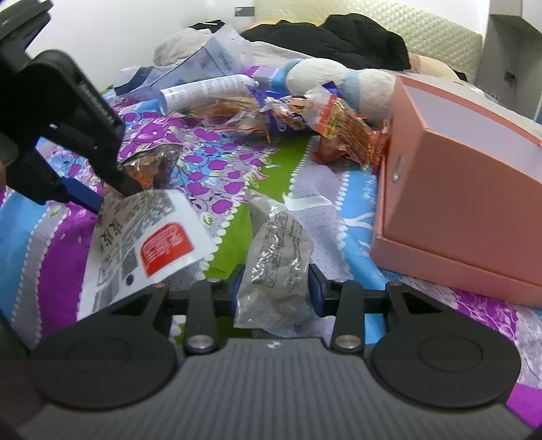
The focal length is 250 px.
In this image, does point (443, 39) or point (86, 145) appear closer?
point (86, 145)

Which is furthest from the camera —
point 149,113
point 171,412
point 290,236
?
point 149,113

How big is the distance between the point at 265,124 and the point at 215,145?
0.248 ft

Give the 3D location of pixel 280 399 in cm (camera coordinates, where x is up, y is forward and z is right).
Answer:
(-3.7, 3.8, 0.1)

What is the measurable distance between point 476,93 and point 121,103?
1175 millimetres

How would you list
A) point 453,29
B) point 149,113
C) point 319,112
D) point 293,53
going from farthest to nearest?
point 453,29
point 293,53
point 149,113
point 319,112

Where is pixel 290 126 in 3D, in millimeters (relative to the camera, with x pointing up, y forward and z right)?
(114, 335, 22)

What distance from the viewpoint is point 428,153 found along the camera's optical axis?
12.8cm

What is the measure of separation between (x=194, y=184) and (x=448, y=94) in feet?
1.36

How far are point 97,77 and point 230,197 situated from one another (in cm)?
132.5

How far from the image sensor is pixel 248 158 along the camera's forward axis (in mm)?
315

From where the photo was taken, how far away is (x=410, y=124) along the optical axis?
0.17 meters

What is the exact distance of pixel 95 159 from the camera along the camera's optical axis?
0.12m

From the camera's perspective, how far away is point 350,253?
0.609 feet

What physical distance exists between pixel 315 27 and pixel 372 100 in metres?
0.53

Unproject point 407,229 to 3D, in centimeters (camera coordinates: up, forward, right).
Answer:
(-1.5, 16.4, 9.6)

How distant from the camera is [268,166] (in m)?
0.30

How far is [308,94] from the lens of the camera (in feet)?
1.25

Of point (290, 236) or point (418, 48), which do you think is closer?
point (290, 236)

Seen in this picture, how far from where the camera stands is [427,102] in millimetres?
339

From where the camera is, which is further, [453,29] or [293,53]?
[453,29]

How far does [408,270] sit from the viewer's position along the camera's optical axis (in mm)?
179

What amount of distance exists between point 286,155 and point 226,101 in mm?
199
